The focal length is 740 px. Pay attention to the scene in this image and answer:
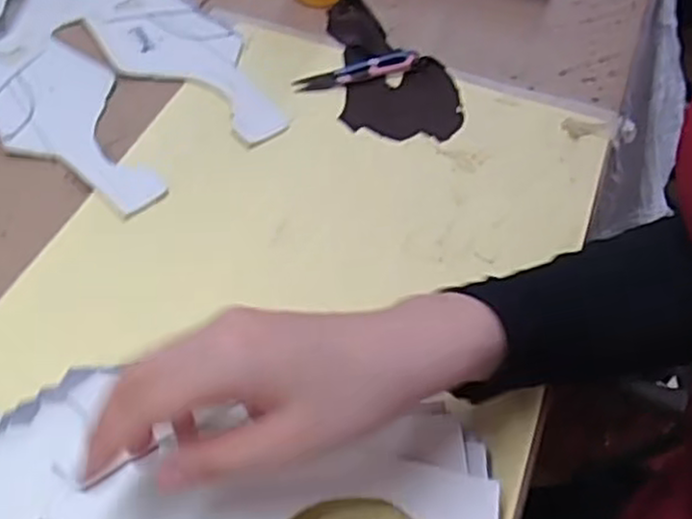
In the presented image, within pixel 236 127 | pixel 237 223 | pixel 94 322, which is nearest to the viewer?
pixel 94 322

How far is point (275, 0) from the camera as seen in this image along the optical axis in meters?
0.64

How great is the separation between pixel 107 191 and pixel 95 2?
0.21 metres

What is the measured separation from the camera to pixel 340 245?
1.567 feet

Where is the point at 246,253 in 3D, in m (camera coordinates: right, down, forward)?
(-0.064, -0.004, 0.468)

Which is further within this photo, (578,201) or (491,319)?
(578,201)

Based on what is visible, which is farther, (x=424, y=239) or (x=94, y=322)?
(x=424, y=239)

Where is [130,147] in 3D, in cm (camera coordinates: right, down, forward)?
(-15.4, -8.0, 51.4)

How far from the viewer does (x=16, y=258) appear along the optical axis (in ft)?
1.51

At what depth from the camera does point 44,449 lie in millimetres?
352

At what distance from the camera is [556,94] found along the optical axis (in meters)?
0.58

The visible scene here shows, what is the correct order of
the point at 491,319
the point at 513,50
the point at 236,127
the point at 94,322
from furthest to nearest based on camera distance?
1. the point at 513,50
2. the point at 236,127
3. the point at 94,322
4. the point at 491,319

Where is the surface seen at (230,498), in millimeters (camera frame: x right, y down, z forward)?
(-53, 110, 339)

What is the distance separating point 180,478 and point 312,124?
305 mm

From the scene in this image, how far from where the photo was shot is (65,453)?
1.151 ft

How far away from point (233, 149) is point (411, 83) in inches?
5.96

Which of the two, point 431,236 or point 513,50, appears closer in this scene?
point 431,236

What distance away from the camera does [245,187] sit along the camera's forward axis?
50.2cm

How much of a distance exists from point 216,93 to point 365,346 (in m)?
0.31

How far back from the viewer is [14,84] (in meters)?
0.54

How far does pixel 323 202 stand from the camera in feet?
1.63

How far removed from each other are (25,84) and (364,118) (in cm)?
26.1

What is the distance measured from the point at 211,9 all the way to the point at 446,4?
0.669 feet
